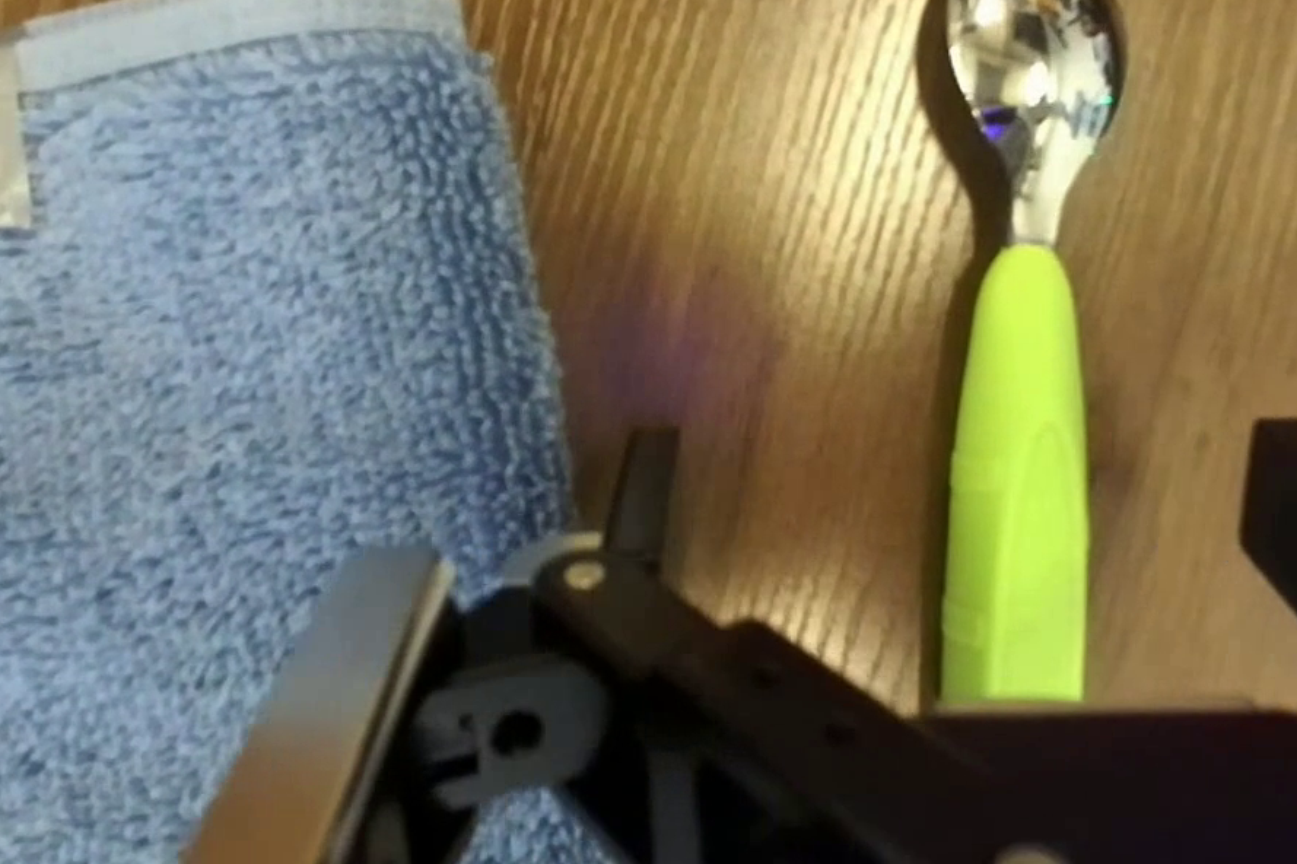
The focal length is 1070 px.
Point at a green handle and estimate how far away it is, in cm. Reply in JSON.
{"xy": [1014, 603], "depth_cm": 18.1}
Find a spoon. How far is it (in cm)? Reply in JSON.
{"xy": [1035, 29], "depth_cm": 18.5}
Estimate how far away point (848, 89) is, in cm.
18.7
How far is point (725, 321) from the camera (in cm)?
18.5
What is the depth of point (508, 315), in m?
0.169
